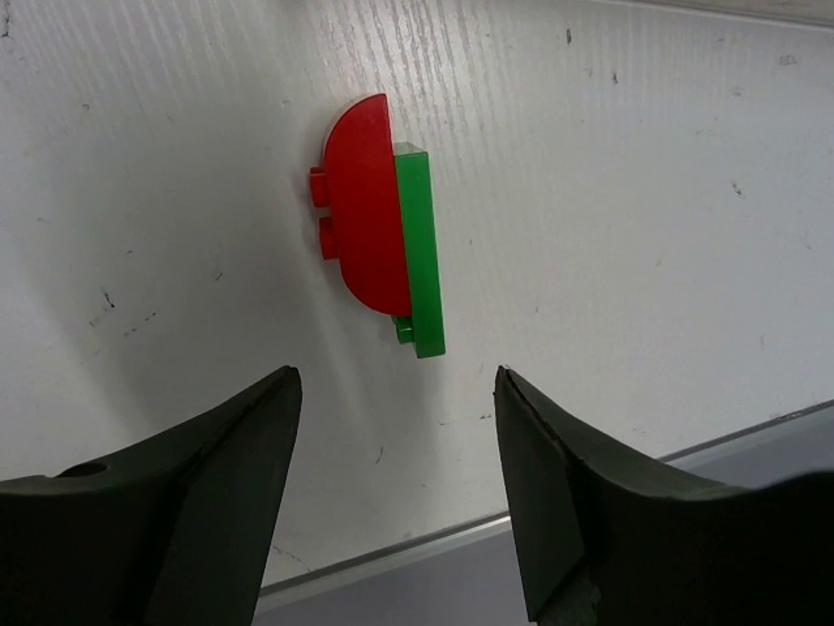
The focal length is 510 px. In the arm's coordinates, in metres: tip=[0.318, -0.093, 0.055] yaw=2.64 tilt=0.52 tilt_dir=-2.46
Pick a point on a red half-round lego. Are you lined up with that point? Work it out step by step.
Red half-round lego: pixel (355, 183)
Going straight down, the gripper lands at: (374, 317)
Error right in the picture ≈ -0.009 m
Error up in the picture ≈ 0.053 m
Picture right, in the arm's axes = (cos(yaw), sin(yaw)) = (cos(2.64), sin(2.64)) = (-0.877, 0.481)
Picture up, in the arm's axes = (-sin(yaw), cos(yaw)) = (-0.481, -0.877)
Move = error right × picture right + error up × picture up = -0.009 × (-0.877, 0.481) + 0.053 × (-0.481, -0.877) = (-0.018, -0.051) m
Target = tip + move = (0.318, -0.093) + (-0.018, -0.051) = (0.300, -0.144) m
Length of the move = √((-0.018)² + (-0.051)²) = 0.054 m
Lined up (within 0.02 m)? 0.054 ≥ 0.02, so no
